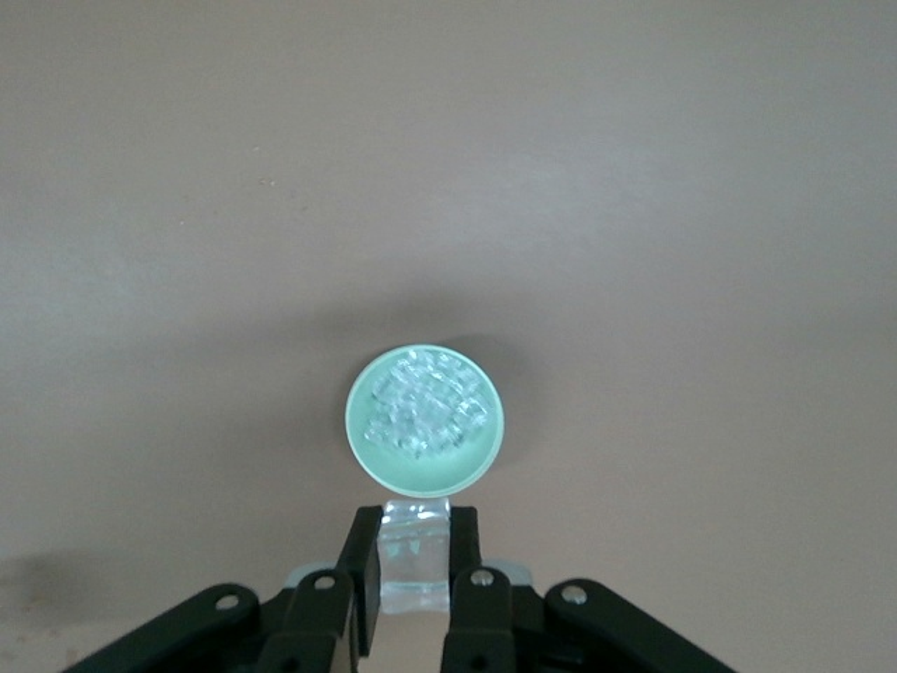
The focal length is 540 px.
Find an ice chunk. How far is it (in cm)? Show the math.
Location: (415, 560)
Endpoints: (413, 501), (413, 612)
Apparent size = 612 - 501 = 111 px
Real size ≈ 2.9 cm
Distance from the camera = focal length · real size / apparent size = 540 · 2.9 / 111 = 14.1 cm
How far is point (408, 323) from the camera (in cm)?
50.4
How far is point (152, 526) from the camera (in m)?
0.542
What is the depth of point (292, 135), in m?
0.482
